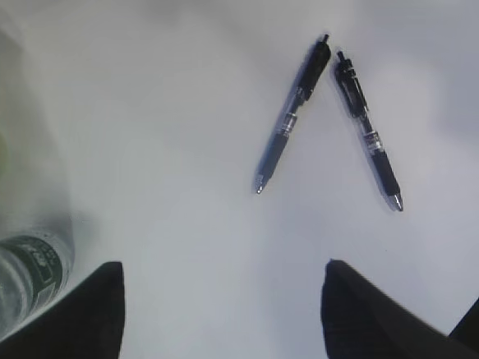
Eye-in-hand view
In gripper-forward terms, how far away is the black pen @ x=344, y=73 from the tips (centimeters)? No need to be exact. 25 cm.
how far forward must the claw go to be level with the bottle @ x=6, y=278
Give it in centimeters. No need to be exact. 10 cm.
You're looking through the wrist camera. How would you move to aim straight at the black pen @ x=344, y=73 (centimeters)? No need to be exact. 10 cm to the right; 4 cm up.
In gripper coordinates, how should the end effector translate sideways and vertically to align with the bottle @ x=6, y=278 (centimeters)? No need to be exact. 13 cm to the left; 6 cm down.
